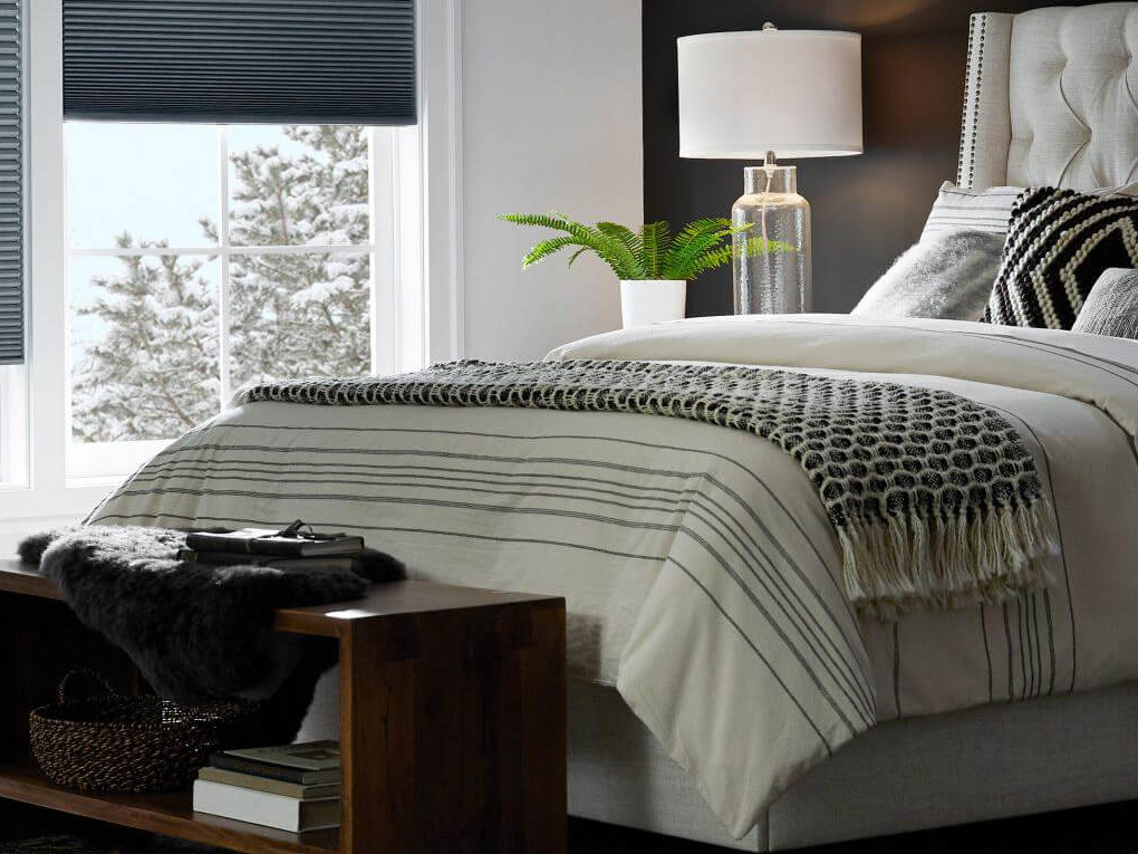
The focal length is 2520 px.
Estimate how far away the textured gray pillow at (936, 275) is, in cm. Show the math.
Edges: (852, 315), (1004, 235)
Actual span ≈ 32.2 cm
Span in pixels = √((1004 - 852)² + (315 - 235)²) = 172 px
Depth = focal length × actual span / span in pixels = 2520 × 32.2 / 172 = 471.8 cm
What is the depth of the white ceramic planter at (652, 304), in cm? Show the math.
Edges: (620, 304), (686, 304)
Actual span ≈ 15.7 cm
Span in pixels = 686 - 620 = 66 px
Depth = focal length × actual span / span in pixels = 2520 × 15.7 / 66 = 599.5 cm
